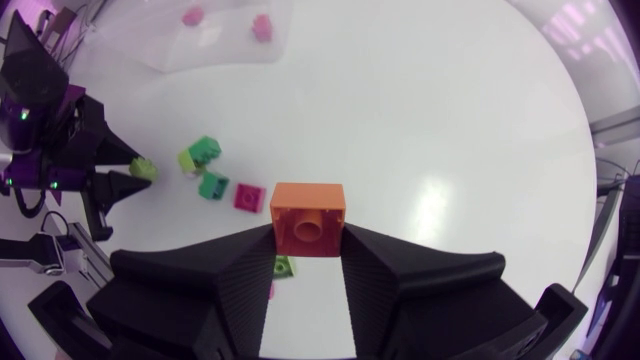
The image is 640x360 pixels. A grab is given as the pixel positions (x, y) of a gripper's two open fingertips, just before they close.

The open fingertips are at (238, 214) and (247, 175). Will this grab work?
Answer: Yes

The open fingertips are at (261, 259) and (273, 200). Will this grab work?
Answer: No

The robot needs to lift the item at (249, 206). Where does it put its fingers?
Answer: [[233, 193], [274, 202]]

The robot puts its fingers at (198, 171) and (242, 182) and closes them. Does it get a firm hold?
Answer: No

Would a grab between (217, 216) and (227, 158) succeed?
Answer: Yes

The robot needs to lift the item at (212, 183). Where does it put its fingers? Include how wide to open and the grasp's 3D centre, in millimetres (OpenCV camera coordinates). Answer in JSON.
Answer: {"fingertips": [[197, 180], [240, 190]], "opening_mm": 68, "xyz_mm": [-121, 22, 278]}

